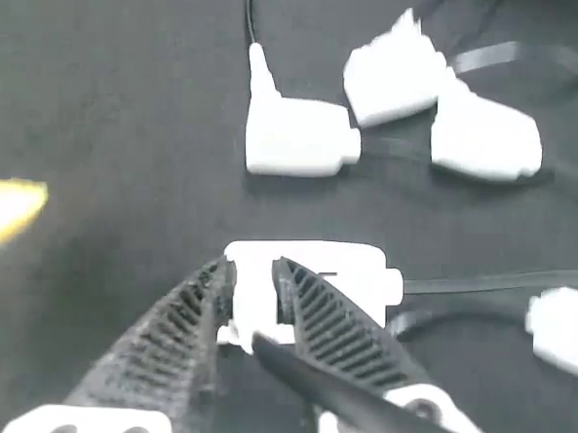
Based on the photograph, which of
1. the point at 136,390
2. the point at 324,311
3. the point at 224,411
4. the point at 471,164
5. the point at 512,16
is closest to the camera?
the point at 136,390

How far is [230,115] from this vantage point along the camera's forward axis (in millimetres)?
234

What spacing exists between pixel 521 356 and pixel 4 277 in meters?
0.247

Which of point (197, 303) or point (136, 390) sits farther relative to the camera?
point (197, 303)

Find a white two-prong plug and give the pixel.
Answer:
(355, 265)

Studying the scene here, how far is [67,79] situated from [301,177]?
0.129m

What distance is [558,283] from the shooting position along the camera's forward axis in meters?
0.240

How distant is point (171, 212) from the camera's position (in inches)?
8.40

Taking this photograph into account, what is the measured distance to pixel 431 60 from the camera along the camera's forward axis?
0.250 meters

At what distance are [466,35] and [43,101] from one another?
0.247 m

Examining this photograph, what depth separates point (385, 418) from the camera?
2.76 inches

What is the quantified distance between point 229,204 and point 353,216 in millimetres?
64

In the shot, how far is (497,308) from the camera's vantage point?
230 mm

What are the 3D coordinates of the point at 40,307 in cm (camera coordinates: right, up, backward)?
(-10.7, -4.0, -19.2)

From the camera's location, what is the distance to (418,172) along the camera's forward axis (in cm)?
24.4

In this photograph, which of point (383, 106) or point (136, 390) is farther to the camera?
point (383, 106)

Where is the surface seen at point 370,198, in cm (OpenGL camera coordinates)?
(4.3, 1.0, -23.5)

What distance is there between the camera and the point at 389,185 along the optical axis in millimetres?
239
